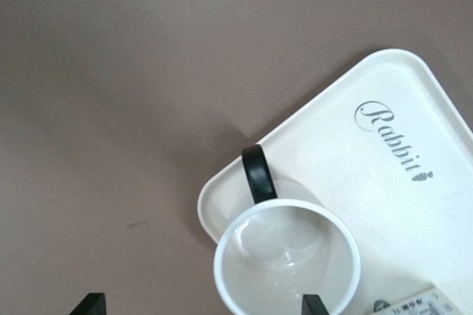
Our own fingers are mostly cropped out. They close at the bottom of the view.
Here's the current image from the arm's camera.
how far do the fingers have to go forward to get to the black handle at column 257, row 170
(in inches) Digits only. 2.4
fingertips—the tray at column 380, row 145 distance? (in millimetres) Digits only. 203
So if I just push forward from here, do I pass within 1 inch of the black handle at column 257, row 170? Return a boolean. false
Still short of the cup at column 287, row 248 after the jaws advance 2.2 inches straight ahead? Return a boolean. true
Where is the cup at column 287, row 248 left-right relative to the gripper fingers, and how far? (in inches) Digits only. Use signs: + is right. 2.6
